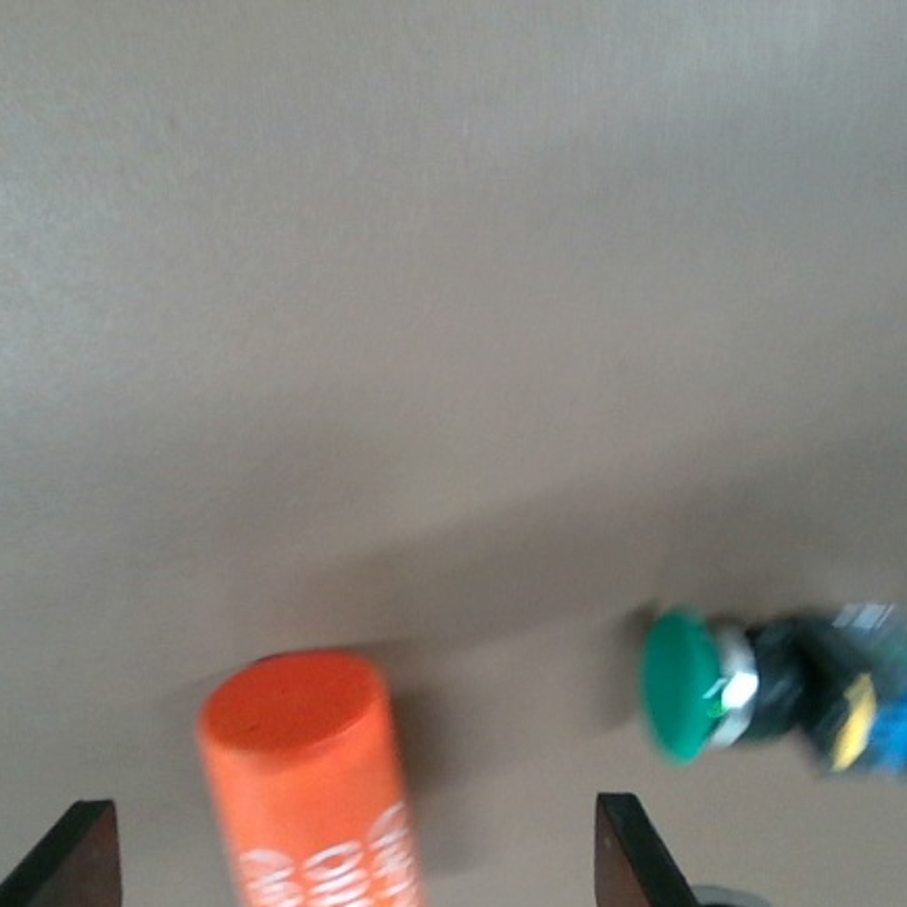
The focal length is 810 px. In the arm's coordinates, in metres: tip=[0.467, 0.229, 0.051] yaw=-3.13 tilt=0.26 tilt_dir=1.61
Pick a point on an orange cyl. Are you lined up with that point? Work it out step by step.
Orange cyl: at (297, 745)
Going straight down, the gripper lands at: (368, 733)
Offset right in the picture ≈ -0.015 m
Offset up in the picture ≈ 0.001 m
Picture right, in the arm's axes = (cos(yaw), sin(yaw)) = (cos(-3.13), sin(-3.13)) = (-1.000, -0.012)
Picture up, in the arm's axes = (-sin(yaw), cos(yaw)) = (0.012, -1.000)
Move = offset right * picture right + offset up * picture up = -0.015 * (-1.000, -0.012) + 0.001 * (0.012, -1.000) = (0.015, -0.001) m
Target = tip + move = (0.467, 0.229) + (0.015, -0.001) = (0.482, 0.228) m
Distance to move = sqrt(0.015^2 + (-0.001)^2) = 0.015 m
Lined up (within 0.02 m)? 0.015 < 0.02, so yes
